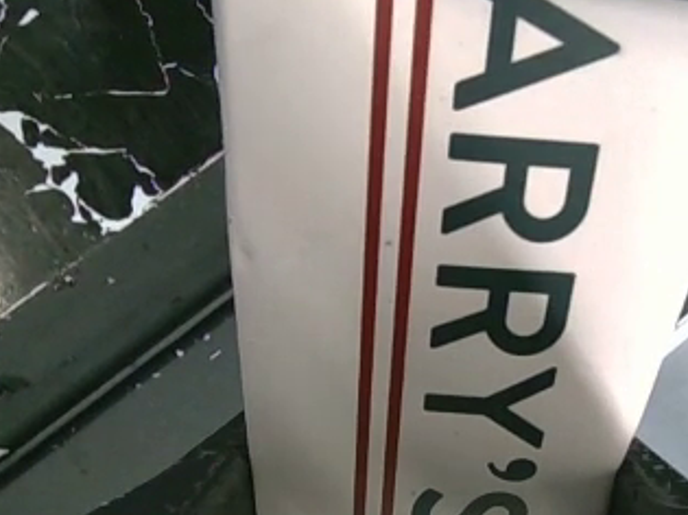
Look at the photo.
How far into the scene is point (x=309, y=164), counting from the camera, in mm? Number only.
95

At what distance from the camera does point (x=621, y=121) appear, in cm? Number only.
8.8

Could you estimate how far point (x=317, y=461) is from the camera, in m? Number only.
0.116

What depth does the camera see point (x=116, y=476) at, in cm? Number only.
30.1

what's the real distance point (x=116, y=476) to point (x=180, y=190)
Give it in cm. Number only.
10.1

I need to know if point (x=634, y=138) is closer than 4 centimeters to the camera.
nope

